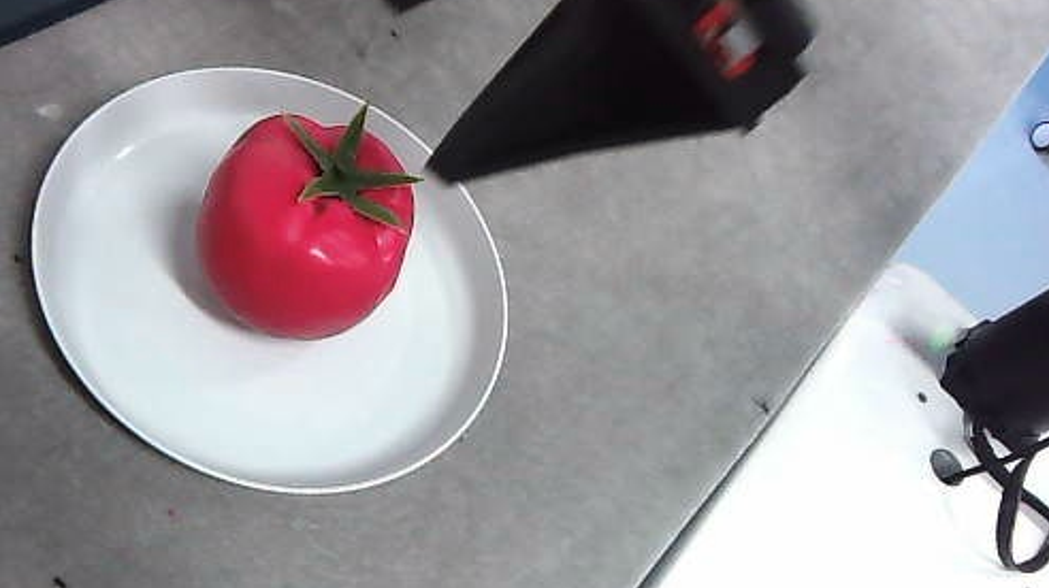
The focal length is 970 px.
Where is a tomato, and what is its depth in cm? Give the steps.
Location: (305, 231)
Edges: (308, 118), (308, 339)
Size in pixels = 339 - 118 = 221 px
True size ≈ 7.9 cm
Depth = focal length × true size / size in pixels = 970 × 7.9 / 221 = 34.7 cm
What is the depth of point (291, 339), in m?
0.37
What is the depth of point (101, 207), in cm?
37.1
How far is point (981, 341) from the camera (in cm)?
49.4
